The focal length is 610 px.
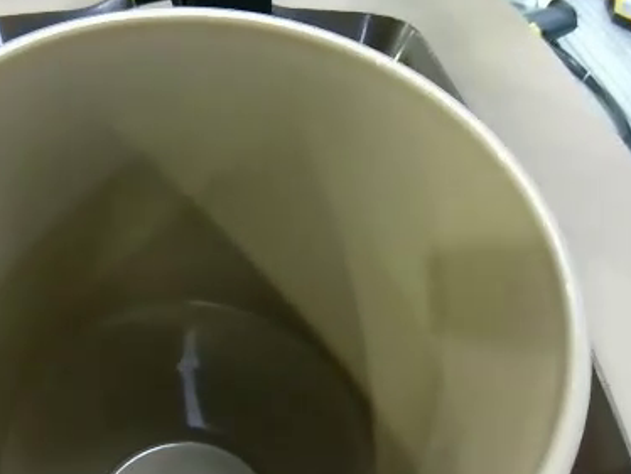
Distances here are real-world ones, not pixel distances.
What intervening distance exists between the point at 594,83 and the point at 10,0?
67.6cm

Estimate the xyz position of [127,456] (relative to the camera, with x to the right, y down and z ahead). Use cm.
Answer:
(-5.0, 5.9, 15.1)

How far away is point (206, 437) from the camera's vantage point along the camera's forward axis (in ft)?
0.520

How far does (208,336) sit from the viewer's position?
0.152 metres

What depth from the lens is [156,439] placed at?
0.508 ft

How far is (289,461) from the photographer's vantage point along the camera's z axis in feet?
0.496

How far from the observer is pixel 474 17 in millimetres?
463

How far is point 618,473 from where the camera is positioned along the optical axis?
0.684 feet

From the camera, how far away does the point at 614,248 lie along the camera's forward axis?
1.068 feet

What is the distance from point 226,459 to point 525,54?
39.6 cm

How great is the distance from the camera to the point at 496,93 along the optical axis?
39.6cm

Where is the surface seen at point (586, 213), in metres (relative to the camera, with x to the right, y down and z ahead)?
(0.160, -0.015, 0.338)

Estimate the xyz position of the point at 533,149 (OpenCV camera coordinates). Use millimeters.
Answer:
(137, -55, 365)

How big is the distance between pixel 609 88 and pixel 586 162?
0.459 metres

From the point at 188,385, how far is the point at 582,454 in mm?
166

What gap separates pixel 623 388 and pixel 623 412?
0.042 feet

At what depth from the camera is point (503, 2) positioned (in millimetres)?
496
